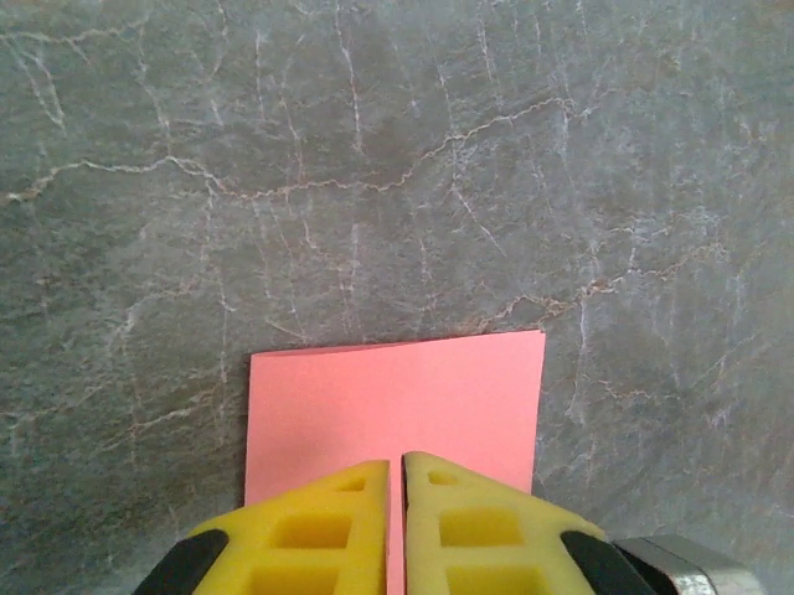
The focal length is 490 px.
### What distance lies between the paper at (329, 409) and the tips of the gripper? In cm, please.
2.3 cm in a straight line.

